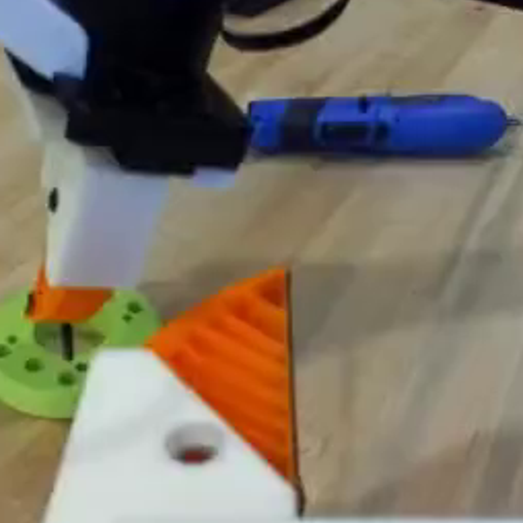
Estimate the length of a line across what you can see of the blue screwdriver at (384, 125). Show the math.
Actual span ≈ 4.3 cm
Opposite edges: (384, 95), (384, 153)
Apparent span = 153 − 95 = 58 px
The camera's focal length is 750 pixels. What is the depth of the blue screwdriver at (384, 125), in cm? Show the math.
Distance from the camera = focal length × actual span ÷ apparent span = 750 × 4.3 ÷ 58 = 55.6 cm
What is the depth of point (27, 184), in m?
0.509
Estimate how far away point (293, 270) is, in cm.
45.9
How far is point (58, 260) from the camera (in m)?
0.265
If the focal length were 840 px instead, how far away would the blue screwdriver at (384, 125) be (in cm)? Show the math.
Distance from the camera = focal length × actual span ÷ apparent span = 840 × 4.3 ÷ 58 = 62.3 cm
